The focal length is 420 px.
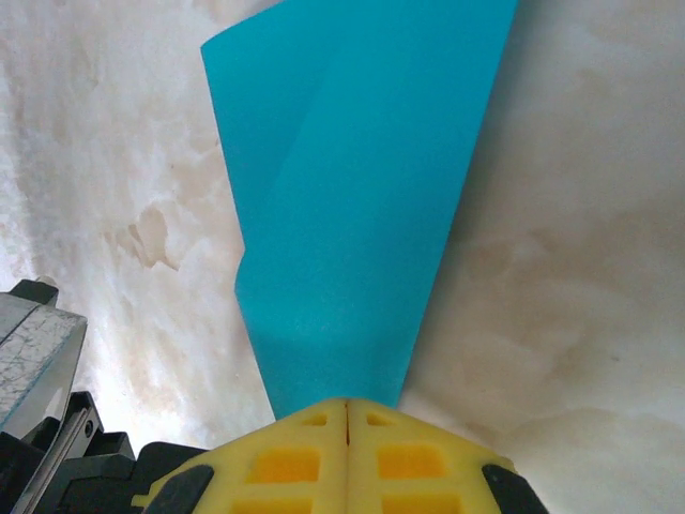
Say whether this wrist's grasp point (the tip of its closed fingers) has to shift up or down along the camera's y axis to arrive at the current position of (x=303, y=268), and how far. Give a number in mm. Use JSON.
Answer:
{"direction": "up", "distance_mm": 34}

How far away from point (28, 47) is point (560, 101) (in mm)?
297

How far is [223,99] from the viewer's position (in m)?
0.113

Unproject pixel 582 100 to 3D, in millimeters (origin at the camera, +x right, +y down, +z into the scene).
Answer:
(38, -25, 65)

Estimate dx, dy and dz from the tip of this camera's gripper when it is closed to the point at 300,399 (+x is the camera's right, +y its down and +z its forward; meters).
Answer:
(-0.011, -0.001, 0.012)

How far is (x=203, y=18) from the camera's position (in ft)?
0.413

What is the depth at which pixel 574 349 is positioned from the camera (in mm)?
74

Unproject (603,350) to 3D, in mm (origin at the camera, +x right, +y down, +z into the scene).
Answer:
(44, 15, 71)

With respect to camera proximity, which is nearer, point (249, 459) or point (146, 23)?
point (249, 459)

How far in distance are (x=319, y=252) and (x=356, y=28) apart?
47mm

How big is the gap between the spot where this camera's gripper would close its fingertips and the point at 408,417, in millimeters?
19

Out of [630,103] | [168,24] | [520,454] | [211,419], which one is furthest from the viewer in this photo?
[211,419]

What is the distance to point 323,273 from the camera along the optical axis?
94 mm

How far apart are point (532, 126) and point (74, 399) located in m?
0.166

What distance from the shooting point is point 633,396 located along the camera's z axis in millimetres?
69

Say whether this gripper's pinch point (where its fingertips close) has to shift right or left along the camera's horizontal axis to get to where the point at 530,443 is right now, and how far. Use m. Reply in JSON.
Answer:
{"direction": "right", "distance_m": 0.037}

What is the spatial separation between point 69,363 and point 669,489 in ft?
0.388

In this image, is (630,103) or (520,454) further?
(520,454)

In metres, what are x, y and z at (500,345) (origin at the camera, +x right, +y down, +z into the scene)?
(0.031, 0.017, 0.084)

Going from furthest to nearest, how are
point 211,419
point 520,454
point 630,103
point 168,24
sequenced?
point 211,419, point 168,24, point 520,454, point 630,103

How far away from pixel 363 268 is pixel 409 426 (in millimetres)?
32

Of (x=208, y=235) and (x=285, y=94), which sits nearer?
(x=285, y=94)

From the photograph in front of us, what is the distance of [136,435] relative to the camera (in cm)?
26.1

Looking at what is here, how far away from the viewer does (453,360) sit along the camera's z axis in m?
0.092

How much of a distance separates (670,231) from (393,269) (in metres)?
0.046

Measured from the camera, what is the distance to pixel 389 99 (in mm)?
82

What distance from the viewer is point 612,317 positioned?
69mm
